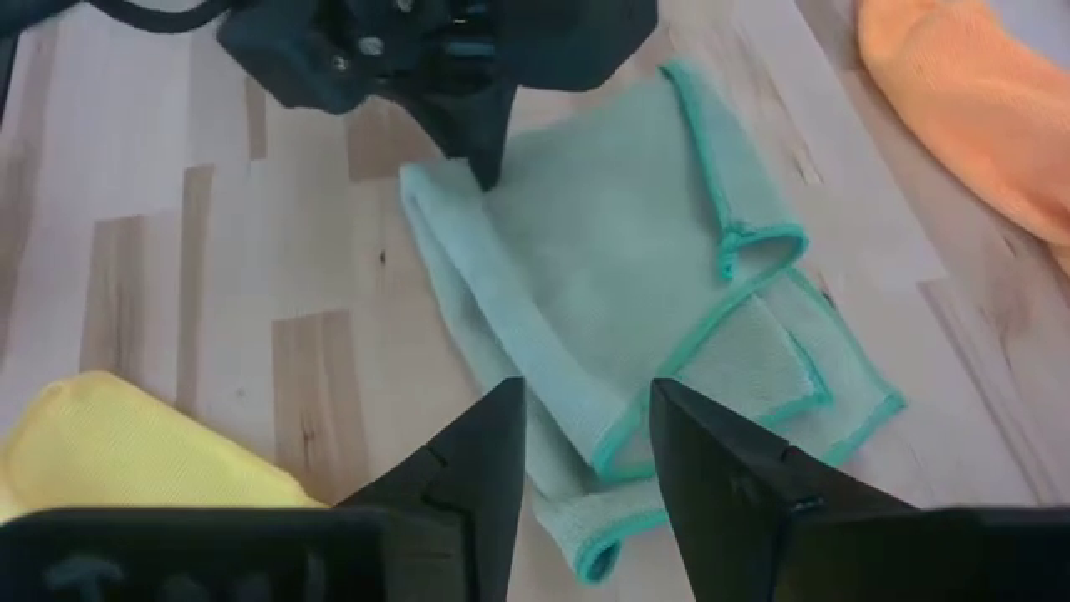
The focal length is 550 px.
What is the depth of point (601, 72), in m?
0.188
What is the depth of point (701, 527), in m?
0.081
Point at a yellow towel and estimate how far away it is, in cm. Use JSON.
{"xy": [102, 448], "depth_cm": 23.2}
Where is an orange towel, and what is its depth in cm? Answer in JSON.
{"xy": [975, 91], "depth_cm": 30.0}
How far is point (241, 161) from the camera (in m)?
0.299
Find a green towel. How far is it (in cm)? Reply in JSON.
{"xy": [619, 281], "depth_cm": 27.3}
